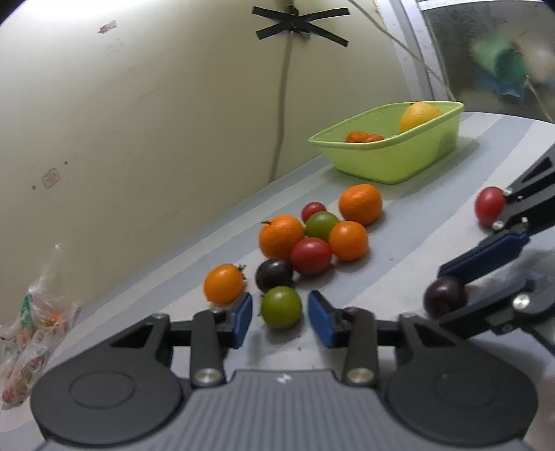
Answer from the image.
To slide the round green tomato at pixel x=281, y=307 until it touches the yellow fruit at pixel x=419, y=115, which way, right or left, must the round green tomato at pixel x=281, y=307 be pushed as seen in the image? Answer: right
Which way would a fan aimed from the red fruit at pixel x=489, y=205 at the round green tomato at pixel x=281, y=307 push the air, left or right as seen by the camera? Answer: left
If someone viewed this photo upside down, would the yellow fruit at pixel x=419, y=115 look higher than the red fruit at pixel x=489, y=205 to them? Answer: no
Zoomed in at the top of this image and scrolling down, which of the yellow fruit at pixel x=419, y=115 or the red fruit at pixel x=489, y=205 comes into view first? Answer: the yellow fruit
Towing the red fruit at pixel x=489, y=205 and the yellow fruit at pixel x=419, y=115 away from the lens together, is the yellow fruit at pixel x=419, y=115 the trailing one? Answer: no
